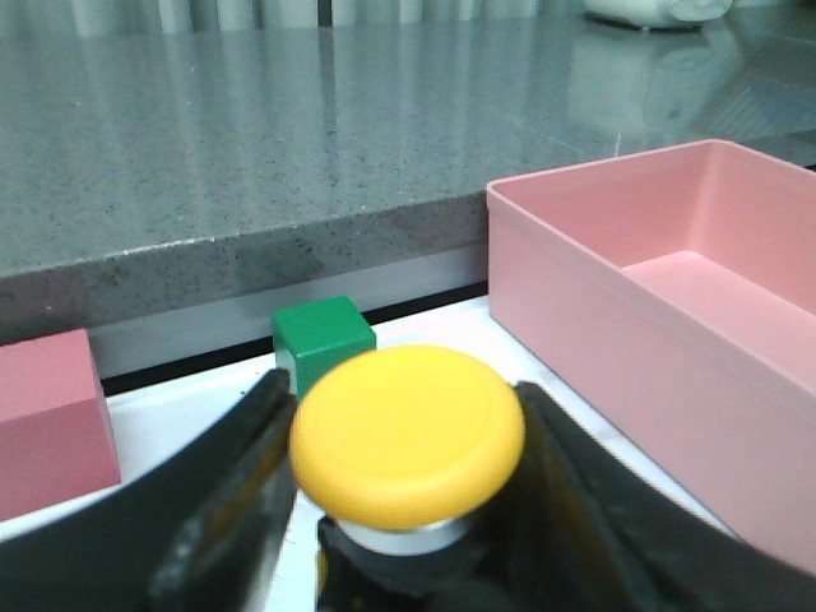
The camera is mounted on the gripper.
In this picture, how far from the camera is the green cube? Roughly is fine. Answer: 36 cm.
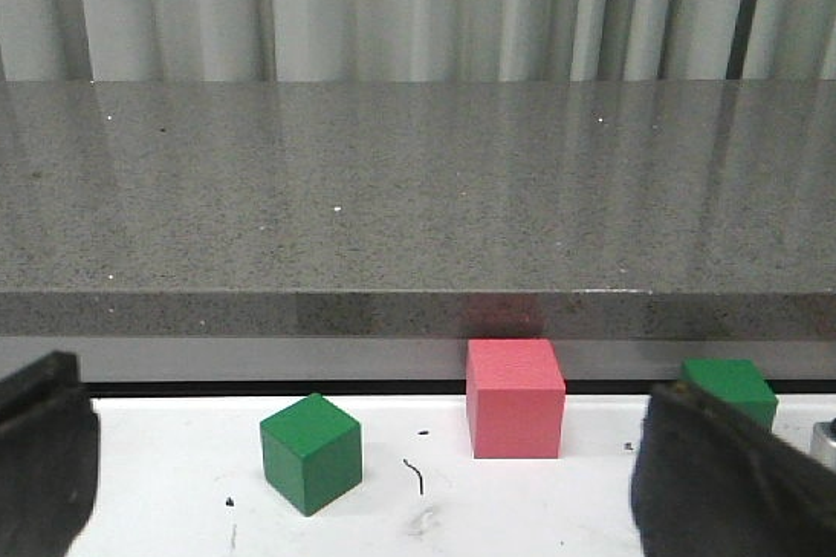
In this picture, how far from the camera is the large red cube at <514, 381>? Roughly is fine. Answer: 50 cm.
